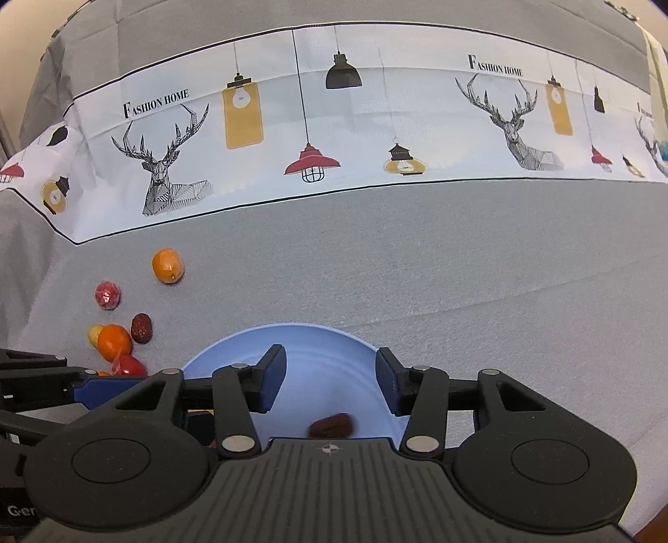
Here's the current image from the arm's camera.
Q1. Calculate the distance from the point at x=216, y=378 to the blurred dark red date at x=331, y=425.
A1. The actual distance between the point at x=216, y=378 and the blurred dark red date at x=331, y=425 is close to 13.3 cm.

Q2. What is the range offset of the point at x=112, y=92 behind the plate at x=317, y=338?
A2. With the plate at x=317, y=338 set to zero depth, the point at x=112, y=92 sits at 14.3 cm.

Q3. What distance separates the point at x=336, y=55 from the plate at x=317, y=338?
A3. A string stretched from the point at x=336, y=55 to the plate at x=317, y=338 would measure 43.6 cm.

